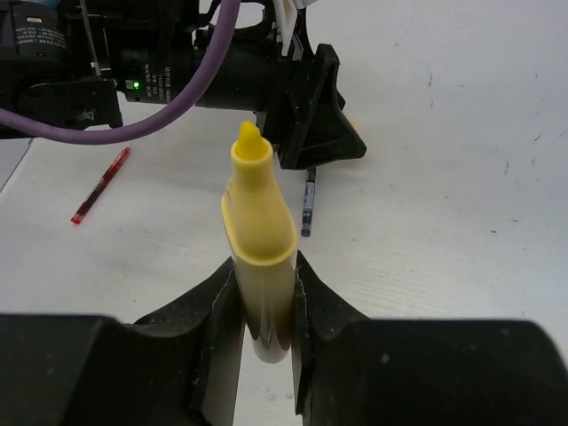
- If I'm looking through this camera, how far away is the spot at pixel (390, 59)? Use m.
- around 0.419 meters
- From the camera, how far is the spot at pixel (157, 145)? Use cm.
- around 44.9 centimeters
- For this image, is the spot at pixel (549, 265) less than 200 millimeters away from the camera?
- no
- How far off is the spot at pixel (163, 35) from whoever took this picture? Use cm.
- around 22.4 centimeters
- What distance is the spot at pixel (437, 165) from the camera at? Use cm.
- around 35.3 centimeters
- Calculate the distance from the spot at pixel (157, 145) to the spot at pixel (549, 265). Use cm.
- around 44.3 centimeters
